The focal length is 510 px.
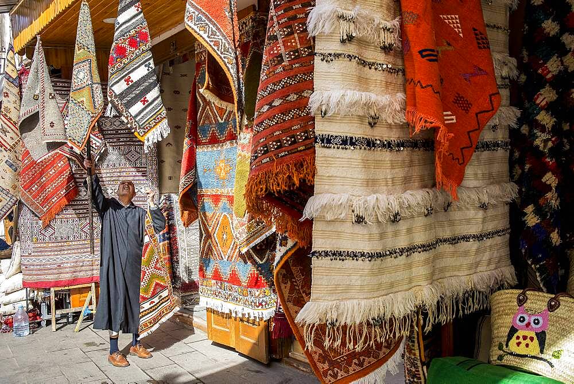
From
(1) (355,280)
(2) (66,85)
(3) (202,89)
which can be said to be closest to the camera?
(1) (355,280)

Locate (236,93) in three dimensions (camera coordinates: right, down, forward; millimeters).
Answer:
(-212, -408, 2121)

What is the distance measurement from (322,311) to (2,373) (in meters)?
4.43

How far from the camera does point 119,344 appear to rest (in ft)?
18.3

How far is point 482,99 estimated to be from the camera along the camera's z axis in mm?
1692

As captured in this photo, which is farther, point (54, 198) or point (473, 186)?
point (54, 198)

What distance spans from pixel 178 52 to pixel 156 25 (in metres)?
0.35

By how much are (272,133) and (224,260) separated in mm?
3040

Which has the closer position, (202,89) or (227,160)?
(202,89)

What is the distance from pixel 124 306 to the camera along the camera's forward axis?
16.1 feet

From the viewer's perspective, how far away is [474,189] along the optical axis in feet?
5.89

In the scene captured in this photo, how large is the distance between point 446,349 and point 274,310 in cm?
213

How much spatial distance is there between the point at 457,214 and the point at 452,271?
0.20 m

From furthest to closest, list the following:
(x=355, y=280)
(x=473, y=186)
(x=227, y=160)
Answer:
(x=227, y=160) > (x=473, y=186) > (x=355, y=280)

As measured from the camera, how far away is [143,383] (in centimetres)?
427

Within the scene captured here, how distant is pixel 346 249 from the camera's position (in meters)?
1.42

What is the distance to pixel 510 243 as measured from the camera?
6.89 feet

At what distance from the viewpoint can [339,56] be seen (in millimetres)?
1414

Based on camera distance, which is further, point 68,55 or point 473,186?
point 68,55

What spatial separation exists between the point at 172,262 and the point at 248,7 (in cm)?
357

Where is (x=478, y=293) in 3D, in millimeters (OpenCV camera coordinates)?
(698, 370, 1855)

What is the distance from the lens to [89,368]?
470 centimetres

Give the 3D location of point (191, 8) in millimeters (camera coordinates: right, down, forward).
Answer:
(-400, -768, 2131)
